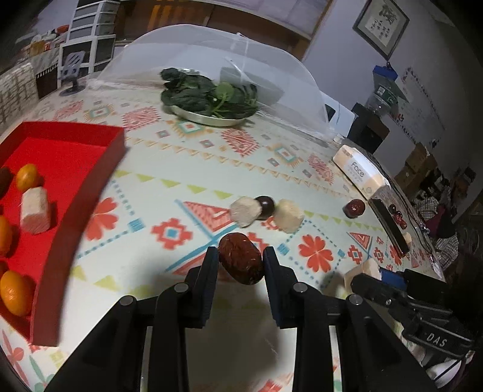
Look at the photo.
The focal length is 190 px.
Width across the rough dark red fruit at (240, 257), please. Answer in a sentence. -> Edge to edge, the rough dark red fruit at (240, 257) spans 2.5 cm.
Order the rough dark red fruit at (240, 257) and the dark round fruit at (267, 203) by distance to the camera: which is closest? Answer in a sentence. -> For the rough dark red fruit at (240, 257) versus the dark round fruit at (267, 203), closer to the camera is the rough dark red fruit.
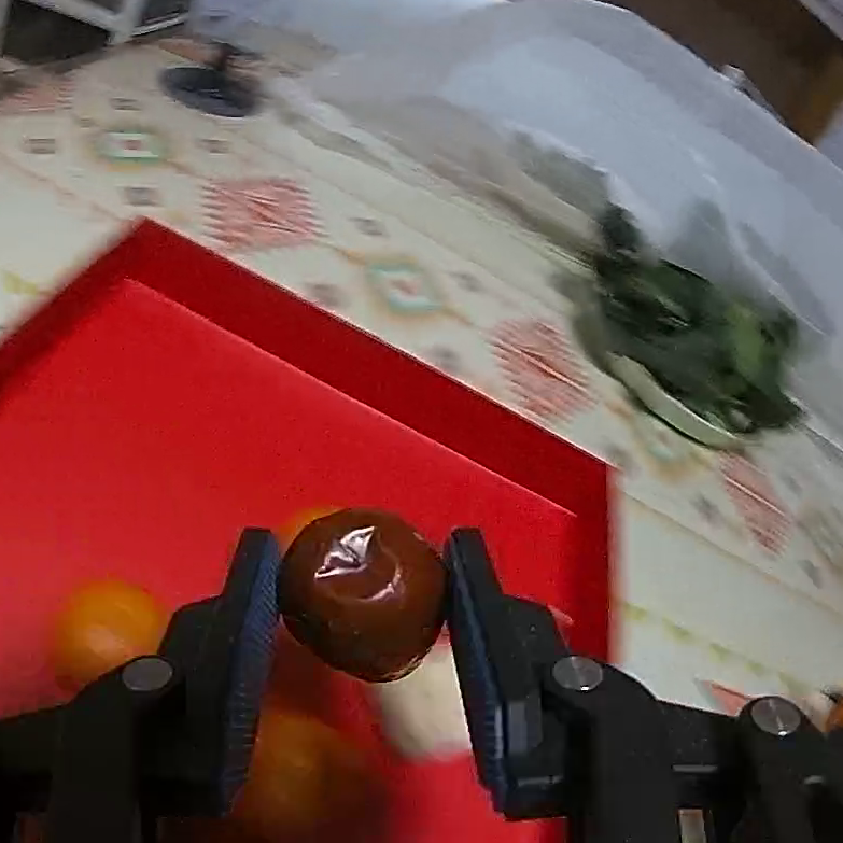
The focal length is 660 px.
Width across the dark chestnut at (362, 581), please. Answer in a sentence. -> Edge to edge, the dark chestnut at (362, 581) spans 3.0 cm.
